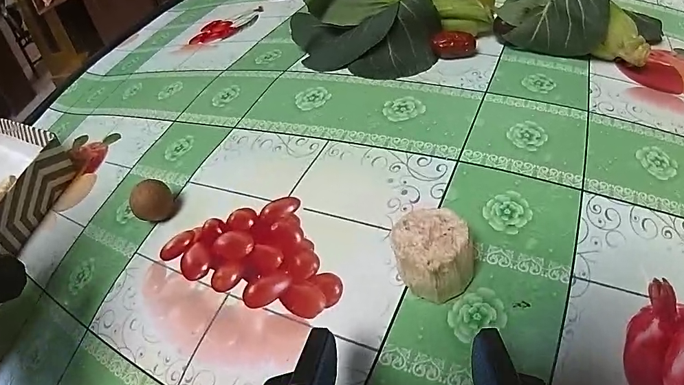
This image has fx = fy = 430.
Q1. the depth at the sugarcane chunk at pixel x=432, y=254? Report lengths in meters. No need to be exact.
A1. That's 0.14 meters.

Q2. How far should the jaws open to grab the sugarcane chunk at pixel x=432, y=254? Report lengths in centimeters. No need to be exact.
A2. 3 centimeters

